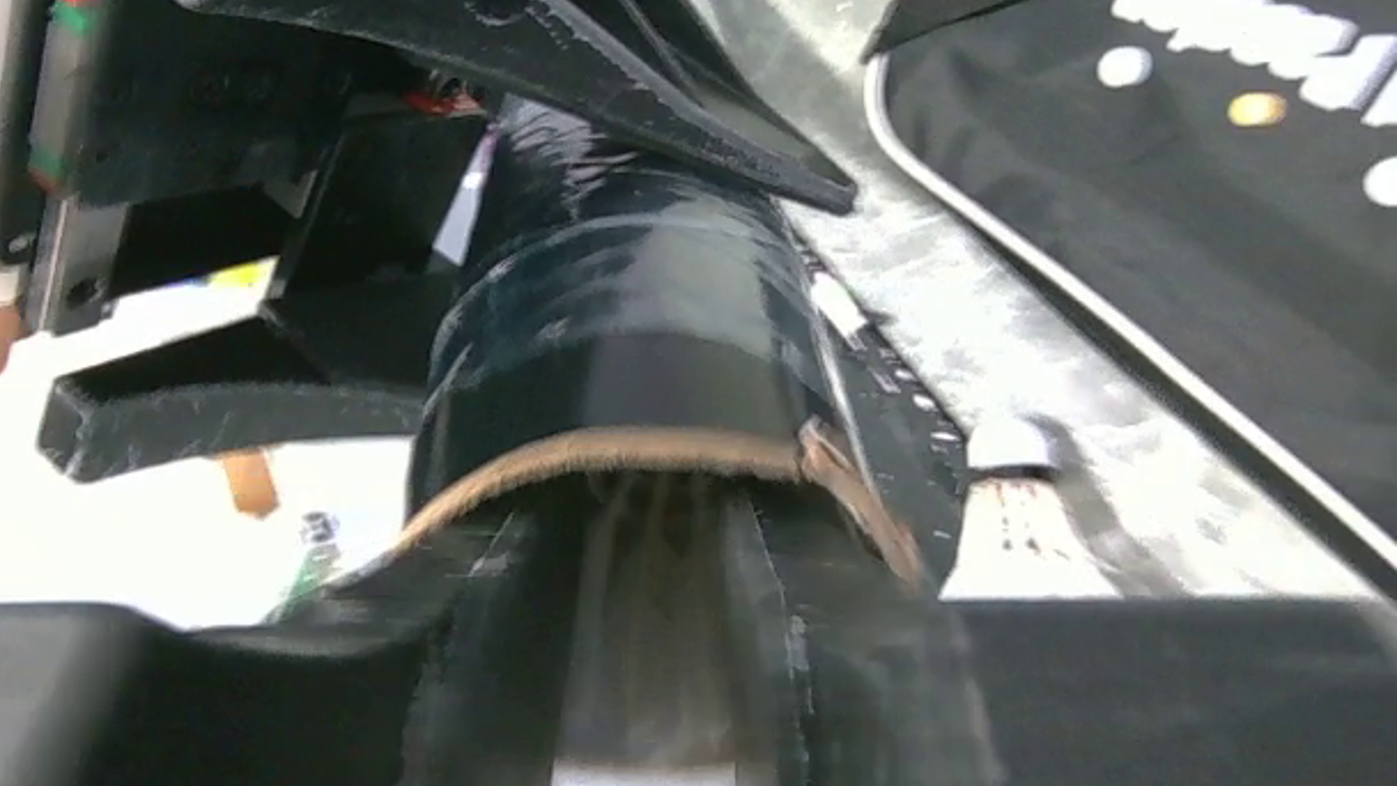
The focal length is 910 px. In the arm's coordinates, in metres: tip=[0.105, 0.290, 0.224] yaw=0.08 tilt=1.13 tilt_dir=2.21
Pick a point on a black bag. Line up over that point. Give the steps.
Black bag: pixel (1145, 83)
Where the gripper would land: (1159, 390)
Offset right in the image: about 0.008 m
Offset up in the image: about 0.091 m
Image right, in the arm's axes = (cos(yaw), sin(yaw)) = (cos(0.08), sin(0.08)) = (0.997, 0.080)
Image up, in the arm's axes = (-sin(yaw), cos(yaw)) = (-0.080, 0.997)
Move = offset right * image right + offset up * image up = 0.008 * (0.997, 0.080) + 0.091 * (-0.080, 0.997) = (0.001, 0.091) m
Target = tip + move = (0.105, 0.290) + (0.001, 0.091) = (0.106, 0.381) m
Length of the move = sqrt(0.001^2 + 0.091^2) = 0.091 m
Lined up already (within 0.02 m)? 0.091 >= 0.02, so no
